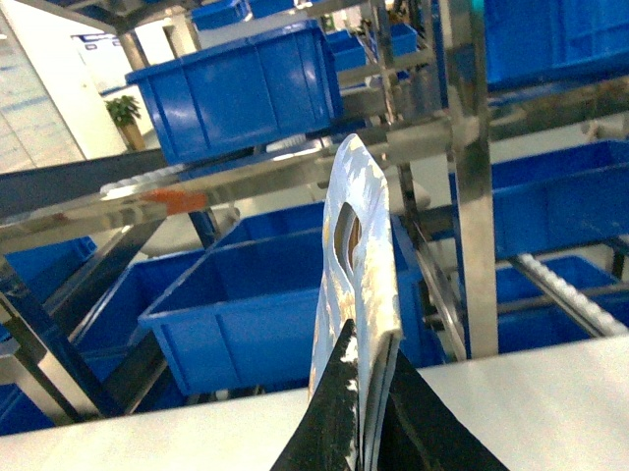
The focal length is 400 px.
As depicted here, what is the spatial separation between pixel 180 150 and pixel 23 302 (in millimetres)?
344

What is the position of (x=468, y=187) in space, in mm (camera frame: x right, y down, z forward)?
(159, -64, 437)

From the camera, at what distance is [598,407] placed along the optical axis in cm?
47.6

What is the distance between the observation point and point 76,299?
2.394 feet

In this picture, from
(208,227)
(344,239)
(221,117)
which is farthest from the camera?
(208,227)

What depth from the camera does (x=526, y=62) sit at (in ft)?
1.522

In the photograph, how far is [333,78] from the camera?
76.9cm

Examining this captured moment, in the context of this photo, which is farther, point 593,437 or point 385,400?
point 593,437

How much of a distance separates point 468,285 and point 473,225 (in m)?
0.087

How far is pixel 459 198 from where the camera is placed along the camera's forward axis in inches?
17.50

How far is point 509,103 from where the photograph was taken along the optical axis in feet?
1.310

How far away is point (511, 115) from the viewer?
1.315 feet

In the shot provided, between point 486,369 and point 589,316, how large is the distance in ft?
0.890

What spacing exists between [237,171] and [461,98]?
0.811ft

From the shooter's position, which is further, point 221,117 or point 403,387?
point 221,117

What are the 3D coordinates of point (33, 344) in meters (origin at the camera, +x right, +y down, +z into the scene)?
(-0.441, 0.151, 0.601)

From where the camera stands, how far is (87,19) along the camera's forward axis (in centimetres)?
87.6
